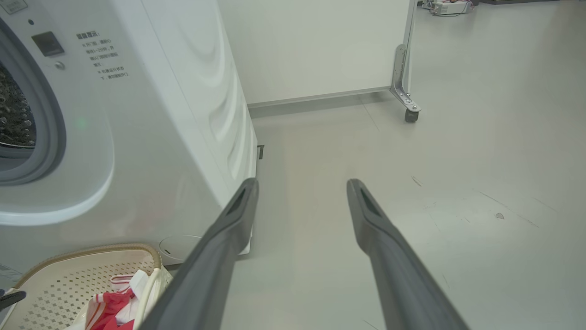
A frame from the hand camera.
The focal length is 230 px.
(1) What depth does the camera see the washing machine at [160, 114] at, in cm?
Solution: 25.1 centimeters
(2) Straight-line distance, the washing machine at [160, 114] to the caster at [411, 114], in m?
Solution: 0.781 meters
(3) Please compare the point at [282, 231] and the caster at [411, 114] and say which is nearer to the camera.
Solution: the point at [282, 231]
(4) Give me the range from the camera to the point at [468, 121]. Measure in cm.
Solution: 77.0 centimeters
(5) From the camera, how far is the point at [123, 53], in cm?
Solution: 21.1 centimeters
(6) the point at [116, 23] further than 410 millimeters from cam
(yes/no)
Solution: no
